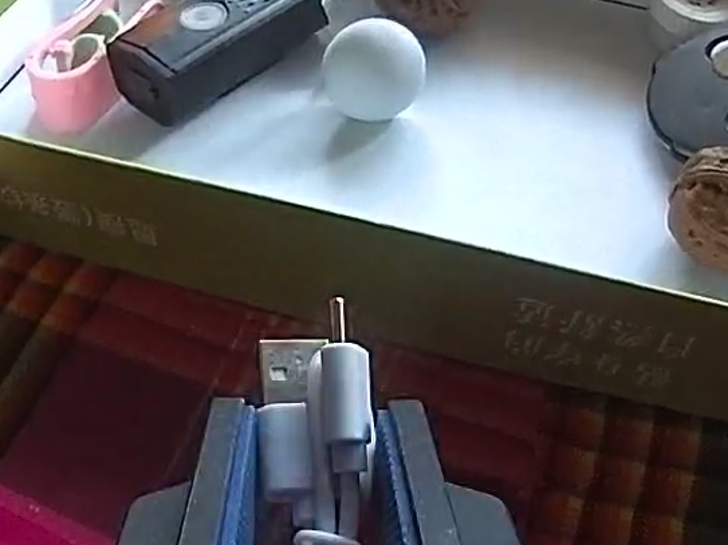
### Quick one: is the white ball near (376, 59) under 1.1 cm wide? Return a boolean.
false

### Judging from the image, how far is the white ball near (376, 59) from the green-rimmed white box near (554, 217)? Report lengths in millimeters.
My estimate is 57 mm.

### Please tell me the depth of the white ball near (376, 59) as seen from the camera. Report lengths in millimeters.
Depth: 198 mm.

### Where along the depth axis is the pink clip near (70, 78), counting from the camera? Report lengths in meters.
Estimated at 0.202 m.

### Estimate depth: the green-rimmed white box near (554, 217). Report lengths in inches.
Roughly 7.4 in.

